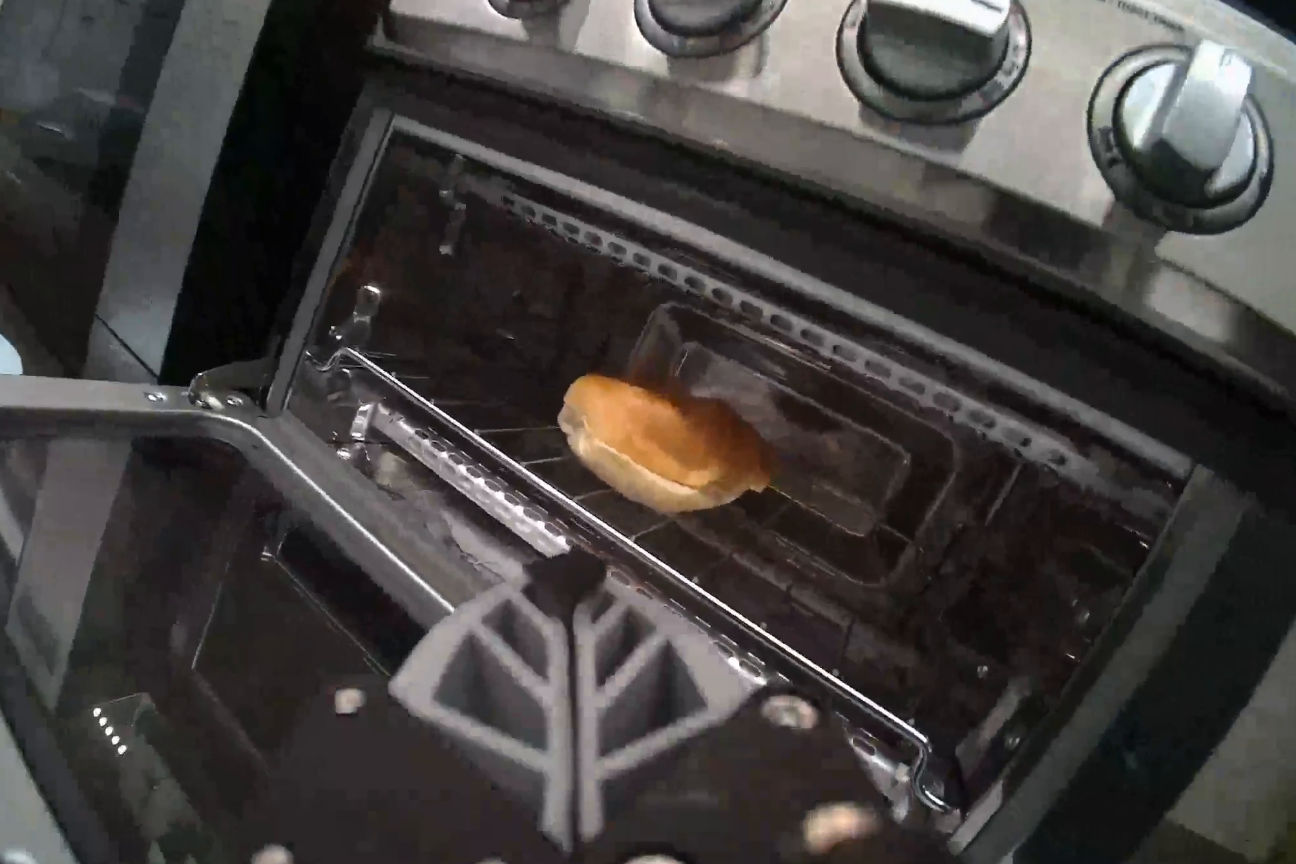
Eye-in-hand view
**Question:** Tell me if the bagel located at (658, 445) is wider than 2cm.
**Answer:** Yes.

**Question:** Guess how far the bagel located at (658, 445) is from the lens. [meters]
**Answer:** Roughly 0.252m from the viewpoint.

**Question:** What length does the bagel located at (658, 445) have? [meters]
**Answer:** Looks like 0.095m.

